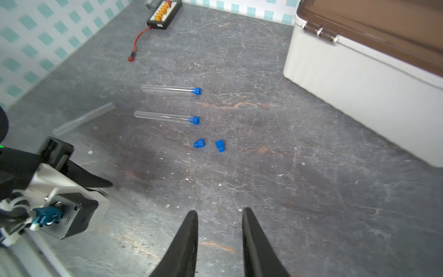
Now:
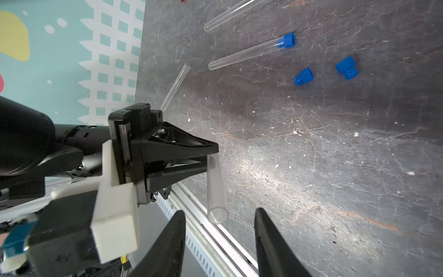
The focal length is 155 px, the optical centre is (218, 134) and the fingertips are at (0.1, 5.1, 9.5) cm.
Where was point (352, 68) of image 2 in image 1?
[222, 146]
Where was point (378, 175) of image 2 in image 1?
[226, 211]
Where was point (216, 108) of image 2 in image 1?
[128, 148]
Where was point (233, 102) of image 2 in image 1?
[147, 147]
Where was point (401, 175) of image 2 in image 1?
[236, 211]
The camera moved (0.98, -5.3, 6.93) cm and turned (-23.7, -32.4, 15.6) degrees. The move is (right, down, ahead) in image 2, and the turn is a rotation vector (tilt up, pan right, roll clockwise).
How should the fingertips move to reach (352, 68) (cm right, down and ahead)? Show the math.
Same point in image 1: (222, 146)
Lens distortion: small
With the camera's turn undone = (222, 146) rotated by (23.7, 32.4, -15.6) degrees = (320, 57)
Shift in x = 320 - 352 = -32 px
Pixels from centre = 320 - 218 = 102 px
Depth = (focal length * move right - pixels from centre * move ahead) / shift = (155 * 0.98 - 102 * 6.93) / (-32) = (151.9 - 706.86) / (-32) = -554.96 / (-32) = 17.3 cm
Right of the camera ~ 15.0 cm
Down from the camera ~ -6.9 cm
Offset = (right, down, depth) - fingertips = (15.0, -6.9, 17.3) - (0.1, 5.1, 9.5) = (14.9, -12.0, 7.8) cm
Between the fingers? no
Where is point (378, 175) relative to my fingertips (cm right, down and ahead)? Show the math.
Same point in image 1: (226, 211)
Lens distortion: small, but non-square pixels can throw off triangulation
Depth by eye ~ 16.5 cm
Right of the camera ~ 17.1 cm
Down from the camera ~ 4.1 cm
Offset = (right, down, depth) - fingertips = (17.1, 4.1, 16.5) - (0.1, 5.1, 9.5) = (17.0, -1.0, 7.0) cm
Between the fingers? no
